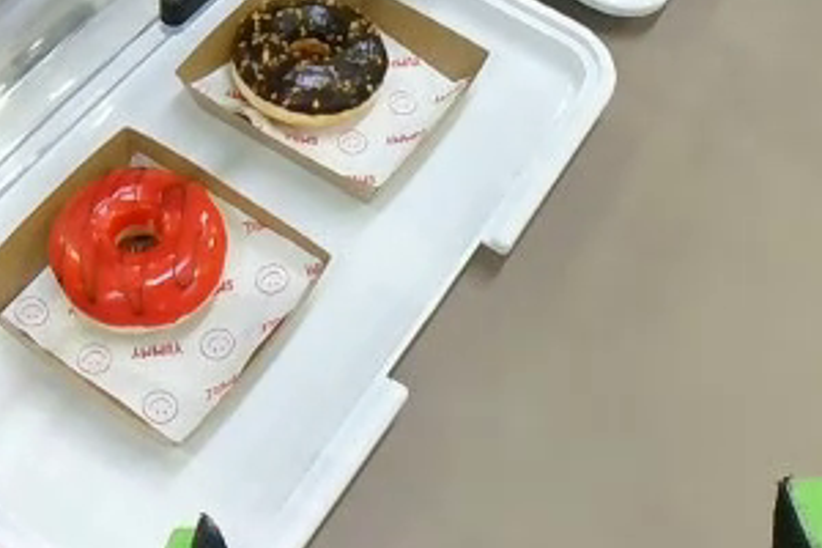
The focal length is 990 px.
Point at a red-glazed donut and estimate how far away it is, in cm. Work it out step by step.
Pixel: (138, 239)
Edge pixels: (50, 247), (226, 247)
Apparent span = 226 - 50 = 176 px
Actual span ≈ 9.1 cm
Distance = focal length × actual span / apparent span = 990 × 9.1 / 176 = 51.2 cm
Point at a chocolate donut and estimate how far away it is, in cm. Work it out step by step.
Pixel: (310, 61)
Edge pixels: (239, 26), (374, 93)
Apparent span = √((374 - 239)² + (93 - 26)²) = 151 px
Actual span ≈ 9.0 cm
Distance = focal length × actual span / apparent span = 990 × 9.0 / 151 = 59.0 cm
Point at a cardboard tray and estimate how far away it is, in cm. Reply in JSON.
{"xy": [450, 53], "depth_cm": 60.7}
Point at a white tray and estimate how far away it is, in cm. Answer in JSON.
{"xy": [83, 491], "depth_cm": 45.2}
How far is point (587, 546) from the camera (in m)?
0.48
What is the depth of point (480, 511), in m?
0.48
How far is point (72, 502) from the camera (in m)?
0.45
